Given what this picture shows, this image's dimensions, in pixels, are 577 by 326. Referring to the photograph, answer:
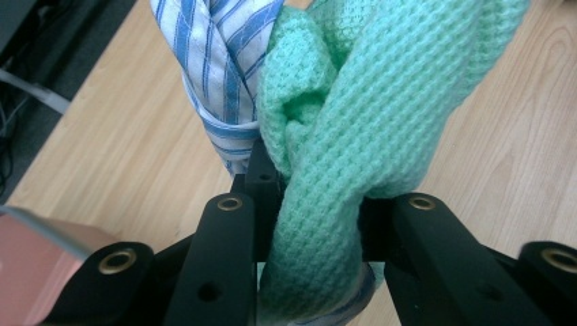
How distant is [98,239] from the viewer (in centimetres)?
26.6

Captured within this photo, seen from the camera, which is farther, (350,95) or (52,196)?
(52,196)

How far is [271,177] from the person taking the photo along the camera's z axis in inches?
3.36

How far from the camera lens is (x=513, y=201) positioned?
21.5 centimetres

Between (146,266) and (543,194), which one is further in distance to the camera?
(543,194)

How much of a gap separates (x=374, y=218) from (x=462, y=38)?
49 mm

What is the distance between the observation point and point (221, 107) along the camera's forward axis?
96 mm

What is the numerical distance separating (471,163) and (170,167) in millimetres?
279

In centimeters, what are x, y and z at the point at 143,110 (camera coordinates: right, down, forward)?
(-16.9, -6.2, 34.3)

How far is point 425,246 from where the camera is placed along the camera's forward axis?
2.39 inches

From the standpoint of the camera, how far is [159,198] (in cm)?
30.3

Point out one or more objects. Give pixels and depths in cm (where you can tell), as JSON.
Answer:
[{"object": "pink tub", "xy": [41, 265]}, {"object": "striped cloth", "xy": [218, 75], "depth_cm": 8.9}, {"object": "green cloth", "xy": [354, 148], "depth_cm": 6.9}]

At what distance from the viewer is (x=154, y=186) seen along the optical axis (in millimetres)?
310

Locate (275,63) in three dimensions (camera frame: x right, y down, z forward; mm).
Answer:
(-4, -28, 82)

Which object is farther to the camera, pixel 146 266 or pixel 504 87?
pixel 504 87

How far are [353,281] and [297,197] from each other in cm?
2.9

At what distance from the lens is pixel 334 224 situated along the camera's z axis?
2.80 inches

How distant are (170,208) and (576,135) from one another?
347 millimetres
